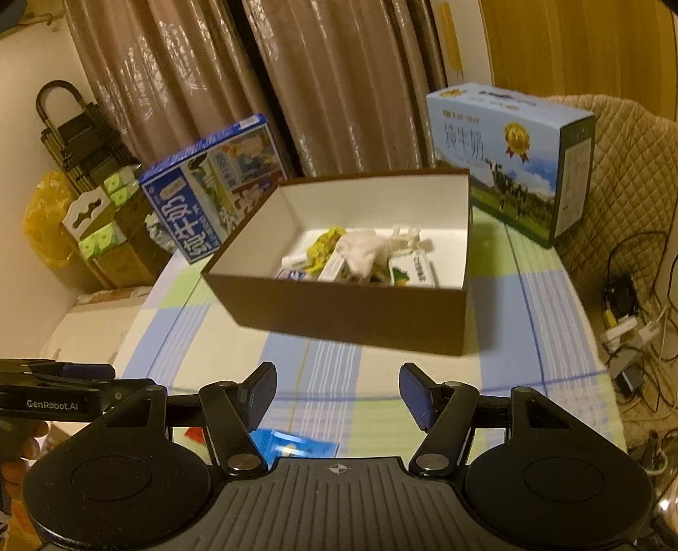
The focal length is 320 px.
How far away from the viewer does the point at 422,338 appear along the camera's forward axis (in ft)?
1.154

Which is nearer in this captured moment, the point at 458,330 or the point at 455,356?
the point at 458,330

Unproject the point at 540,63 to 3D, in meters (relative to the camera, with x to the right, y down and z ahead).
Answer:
(0.377, -0.406, 0.419)

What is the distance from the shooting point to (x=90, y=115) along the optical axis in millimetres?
1374

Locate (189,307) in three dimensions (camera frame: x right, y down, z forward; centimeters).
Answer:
(-28.7, 5.9, 56.8)

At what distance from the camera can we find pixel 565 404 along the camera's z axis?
0.881 feet

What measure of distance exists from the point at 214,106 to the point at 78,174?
2.884ft

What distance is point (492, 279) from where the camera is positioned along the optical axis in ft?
1.401

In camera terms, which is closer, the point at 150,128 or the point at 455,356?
the point at 455,356

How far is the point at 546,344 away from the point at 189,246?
67.8 centimetres

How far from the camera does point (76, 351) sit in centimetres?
106.0

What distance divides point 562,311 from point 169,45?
6.051ft

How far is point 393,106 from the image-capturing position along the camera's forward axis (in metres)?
1.300

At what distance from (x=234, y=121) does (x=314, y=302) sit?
4.596 feet

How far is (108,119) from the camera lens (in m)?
1.497

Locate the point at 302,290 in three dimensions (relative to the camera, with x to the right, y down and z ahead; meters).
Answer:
(-0.041, 0.017, 0.360)

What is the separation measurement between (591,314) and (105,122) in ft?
8.359

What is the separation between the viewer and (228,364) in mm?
444

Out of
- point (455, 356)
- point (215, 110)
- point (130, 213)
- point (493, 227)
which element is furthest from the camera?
point (215, 110)

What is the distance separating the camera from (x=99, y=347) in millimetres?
1030

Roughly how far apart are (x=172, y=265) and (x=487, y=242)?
67.4 centimetres

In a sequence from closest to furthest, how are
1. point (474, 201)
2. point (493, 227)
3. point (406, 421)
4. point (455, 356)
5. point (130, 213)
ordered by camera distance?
point (406, 421) → point (455, 356) → point (493, 227) → point (474, 201) → point (130, 213)

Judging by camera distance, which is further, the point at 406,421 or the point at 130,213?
the point at 130,213
